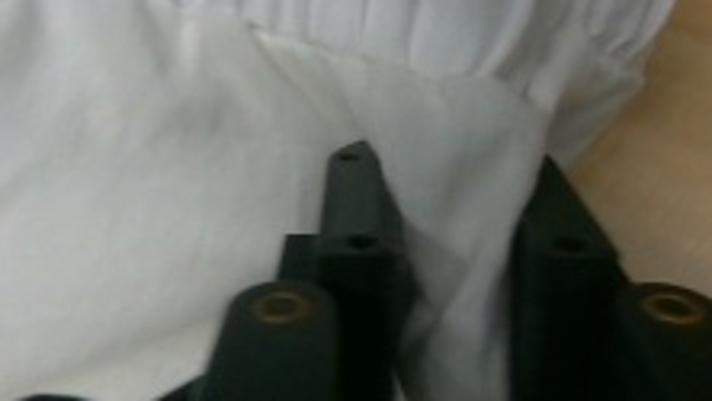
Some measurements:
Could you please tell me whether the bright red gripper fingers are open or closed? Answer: The fingers are black, not red, and they're apart.
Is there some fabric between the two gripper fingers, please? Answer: Yes, there is.
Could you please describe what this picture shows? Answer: A black two-fingered gripper is positioned around a fold of white, gathered fabric lying on a light brown surface.
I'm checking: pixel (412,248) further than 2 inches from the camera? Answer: yes
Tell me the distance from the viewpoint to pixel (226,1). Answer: 4.8 inches
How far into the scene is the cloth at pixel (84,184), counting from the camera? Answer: 4.2 inches
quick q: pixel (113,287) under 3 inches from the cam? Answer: no
